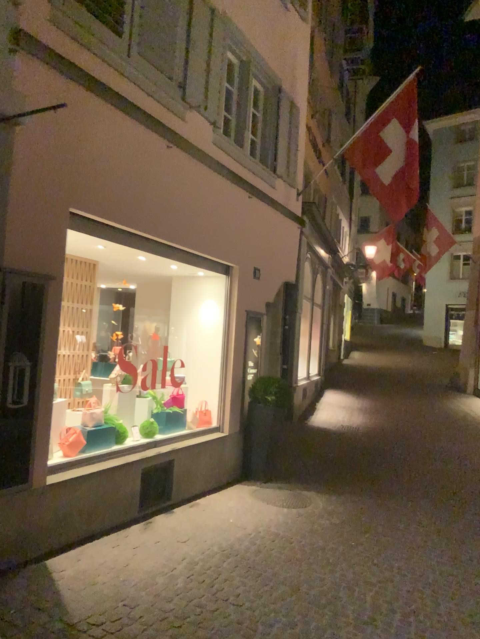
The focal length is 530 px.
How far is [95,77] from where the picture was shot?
173 inches

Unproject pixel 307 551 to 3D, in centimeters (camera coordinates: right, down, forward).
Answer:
(60, 209, 466)

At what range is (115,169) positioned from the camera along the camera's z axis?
4621 millimetres

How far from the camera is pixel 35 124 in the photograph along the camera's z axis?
3869 mm

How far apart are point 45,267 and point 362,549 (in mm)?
3680

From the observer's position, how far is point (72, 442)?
4.72 m

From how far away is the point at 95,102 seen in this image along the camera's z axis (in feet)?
14.5

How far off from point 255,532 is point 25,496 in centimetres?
214

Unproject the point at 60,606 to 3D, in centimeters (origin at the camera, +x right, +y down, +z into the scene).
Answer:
(-110, 181, 329)

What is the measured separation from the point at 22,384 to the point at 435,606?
351cm

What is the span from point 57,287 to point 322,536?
10.8ft

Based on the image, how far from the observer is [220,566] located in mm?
4191

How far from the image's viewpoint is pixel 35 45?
378 cm

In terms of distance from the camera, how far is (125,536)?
4527 millimetres

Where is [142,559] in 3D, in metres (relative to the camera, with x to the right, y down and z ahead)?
(-0.75, 1.92, 4.14)

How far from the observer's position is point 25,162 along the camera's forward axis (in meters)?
3.77

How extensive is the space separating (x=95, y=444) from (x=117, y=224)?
6.68 feet
